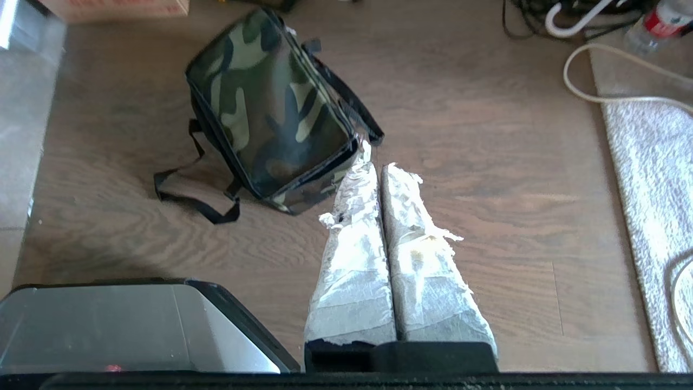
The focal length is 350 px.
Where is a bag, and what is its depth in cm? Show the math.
Pixel: (275, 106)
Edges: (187, 68), (320, 201)
Size in pixels = √((320 - 187)² + (201 - 68)²) = 188 px
True size ≈ 32.8 cm
Distance from the camera = focal length · true size / size in pixels = 350 · 32.8 / 188 = 61.1 cm
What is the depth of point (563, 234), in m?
0.656
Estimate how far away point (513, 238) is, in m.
0.660
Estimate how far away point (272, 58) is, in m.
0.581
